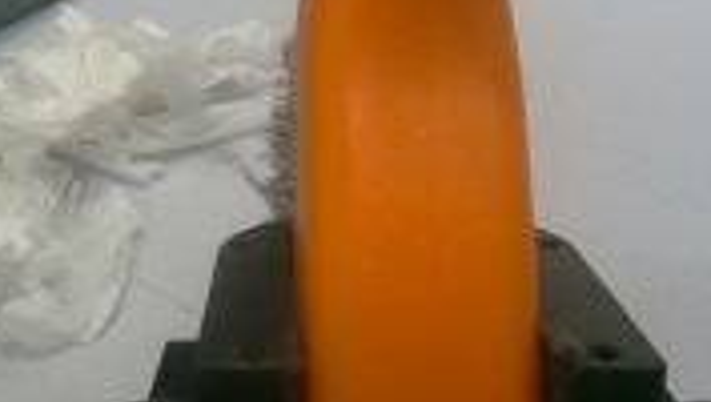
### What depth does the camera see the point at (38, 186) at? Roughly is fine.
Depth: 280 mm.

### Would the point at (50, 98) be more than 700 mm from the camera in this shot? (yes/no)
no

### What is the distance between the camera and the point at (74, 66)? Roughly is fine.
It's about 292 mm away.

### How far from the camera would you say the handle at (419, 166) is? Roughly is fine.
Roughly 83 mm.

